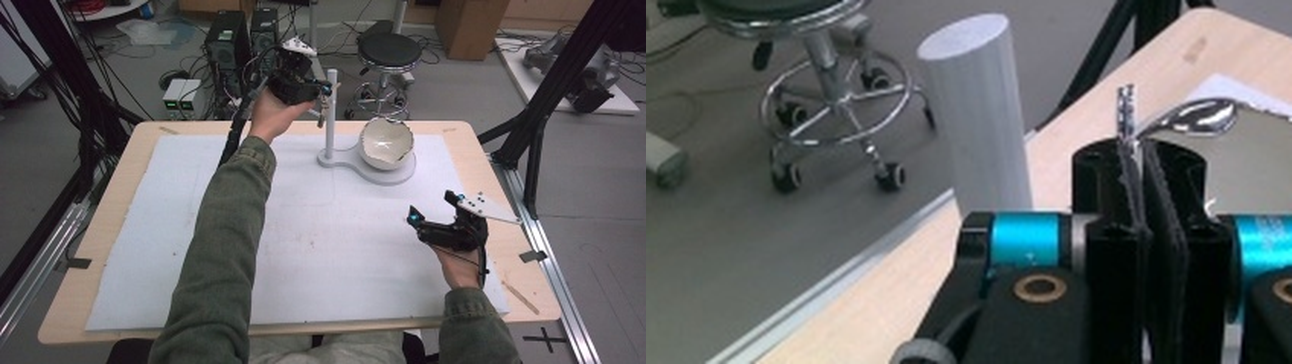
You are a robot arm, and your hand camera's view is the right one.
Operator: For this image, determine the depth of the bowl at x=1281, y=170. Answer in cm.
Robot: roughly 32.7cm
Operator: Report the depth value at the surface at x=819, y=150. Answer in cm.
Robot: roughly 145.8cm
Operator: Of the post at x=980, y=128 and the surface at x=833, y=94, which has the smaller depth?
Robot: the post at x=980, y=128
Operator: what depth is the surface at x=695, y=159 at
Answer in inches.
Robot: roughly 58.8in
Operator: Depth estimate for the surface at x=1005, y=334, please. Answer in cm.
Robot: roughly 6.3cm
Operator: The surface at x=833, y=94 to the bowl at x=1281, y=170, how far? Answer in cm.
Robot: roughly 114.2cm
